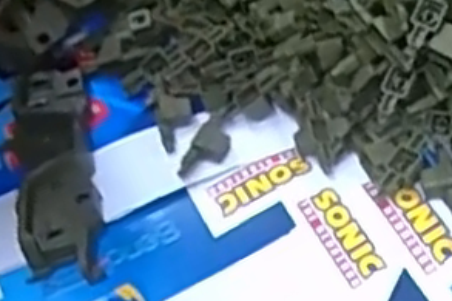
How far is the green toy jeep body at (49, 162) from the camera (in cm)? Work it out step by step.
Edges: (69, 68), (90, 281)
Actual size ≈ 16.2 cm
Apparent size = √((90 - 69)² + (281 - 68)²) = 214 px
Focal length ≈ 940 px
Distance = focal length × actual size / apparent size = 940 × 16.2 / 214 = 71.2 cm
